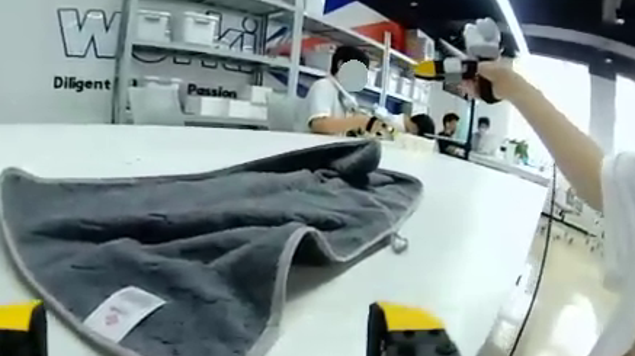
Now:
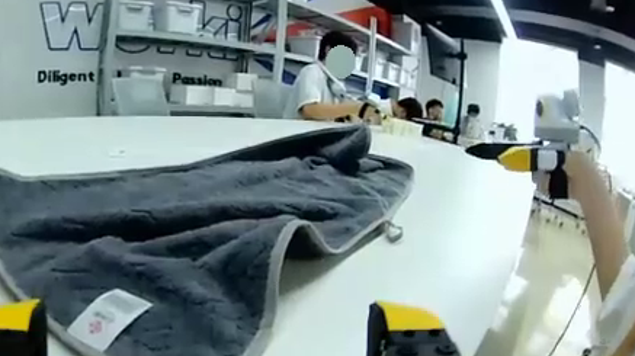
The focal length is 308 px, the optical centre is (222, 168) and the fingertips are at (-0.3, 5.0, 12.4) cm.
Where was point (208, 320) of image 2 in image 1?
[218, 317]
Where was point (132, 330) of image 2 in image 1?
[146, 324]
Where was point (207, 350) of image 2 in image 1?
[216, 345]
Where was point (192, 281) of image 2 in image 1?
[204, 281]
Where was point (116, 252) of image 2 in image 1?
[132, 252]
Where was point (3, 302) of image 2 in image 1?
[16, 298]
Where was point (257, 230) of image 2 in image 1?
[268, 236]
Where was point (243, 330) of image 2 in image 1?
[250, 329]
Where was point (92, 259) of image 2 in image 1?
[109, 258]
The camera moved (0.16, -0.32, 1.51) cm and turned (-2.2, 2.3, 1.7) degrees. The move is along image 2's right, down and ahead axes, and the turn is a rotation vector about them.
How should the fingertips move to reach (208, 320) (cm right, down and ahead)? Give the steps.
In image 1: (218, 317)
Lens distortion: large, but it mostly cancels out here
With the camera's turn undone = (218, 317) rotated by (2.2, -2.3, -1.7) degrees = (210, 303)
Disparity in y = 303 − 320 = -17 px
Pixels from centre = 303 − 168 = 135 px
Depth = (focal length × move down − pixels from centre × move ahead) ÷ disparity = (308 × (-0.32) − 135 × 1.51) ÷ (-17) = (-98.56 − 203.85) ÷ (-17) = -302.41 ÷ (-17) = 17.8 cm
Right of the camera ≈ -0.9 cm
Down from the camera ≈ 9.6 cm
From the fingertips = (right, down, depth) − fingertips = (-0.9, 9.6, 17.8) − (-0.3, 5.0, 12.4) = (-0.6, 4.6, 5.4) cm
Between the fingers? no
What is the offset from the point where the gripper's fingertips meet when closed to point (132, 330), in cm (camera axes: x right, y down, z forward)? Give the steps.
In image 1: (146, 324)
Lens distortion: too large to triangulate
Estimated depth ≈ 16.0 cm
Right of the camera ≈ -5.4 cm
Down from the camera ≈ 9.7 cm
From the fingertips = (right, down, depth) − fingertips = (-5.4, 9.7, 16.0) − (-0.3, 5.0, 12.4) = (-5.1, 4.7, 3.6) cm
Between the fingers? no
